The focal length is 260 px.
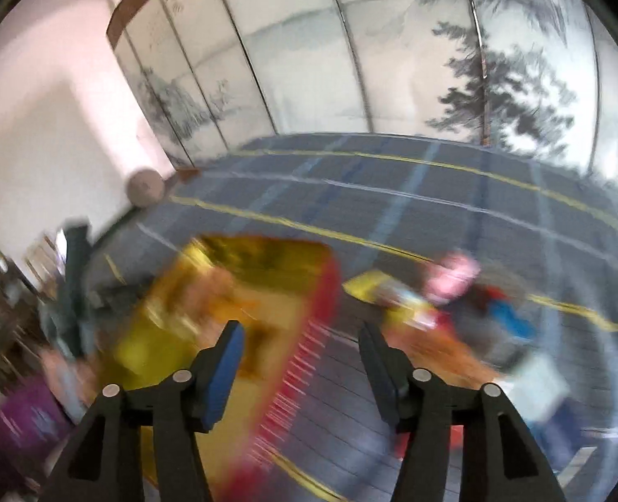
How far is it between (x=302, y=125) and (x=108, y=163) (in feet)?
7.982

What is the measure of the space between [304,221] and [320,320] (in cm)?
15.9

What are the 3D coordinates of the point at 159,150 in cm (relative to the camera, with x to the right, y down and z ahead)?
(-180.6, -124.3, 255.6)

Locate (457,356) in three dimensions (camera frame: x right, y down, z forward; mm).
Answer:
(91, 63, 126)

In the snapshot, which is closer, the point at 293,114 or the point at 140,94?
the point at 293,114

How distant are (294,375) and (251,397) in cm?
4.1

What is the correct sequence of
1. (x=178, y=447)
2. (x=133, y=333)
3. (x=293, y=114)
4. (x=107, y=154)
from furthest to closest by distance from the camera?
(x=107, y=154), (x=293, y=114), (x=133, y=333), (x=178, y=447)

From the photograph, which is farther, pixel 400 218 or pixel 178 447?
pixel 400 218

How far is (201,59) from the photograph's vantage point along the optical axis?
1.044 m

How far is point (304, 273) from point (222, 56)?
4.432 ft

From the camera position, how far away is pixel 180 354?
216 millimetres

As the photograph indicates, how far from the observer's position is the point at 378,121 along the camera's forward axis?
0.941 metres

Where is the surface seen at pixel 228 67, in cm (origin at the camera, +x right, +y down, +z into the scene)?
(-40.6, -96.6, 103.0)

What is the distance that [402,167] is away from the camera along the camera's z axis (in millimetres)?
375

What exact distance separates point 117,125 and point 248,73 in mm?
2169

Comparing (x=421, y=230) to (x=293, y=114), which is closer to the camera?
(x=421, y=230)

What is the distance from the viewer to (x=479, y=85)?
1.863 ft

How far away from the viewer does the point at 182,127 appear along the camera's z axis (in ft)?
5.220

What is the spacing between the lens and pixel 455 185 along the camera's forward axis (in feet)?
1.011

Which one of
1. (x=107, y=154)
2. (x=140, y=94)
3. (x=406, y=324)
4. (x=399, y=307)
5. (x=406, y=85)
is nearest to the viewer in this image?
(x=406, y=324)

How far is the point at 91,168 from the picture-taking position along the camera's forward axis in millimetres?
1926

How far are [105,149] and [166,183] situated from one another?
0.927 metres

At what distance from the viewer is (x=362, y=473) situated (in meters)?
0.114
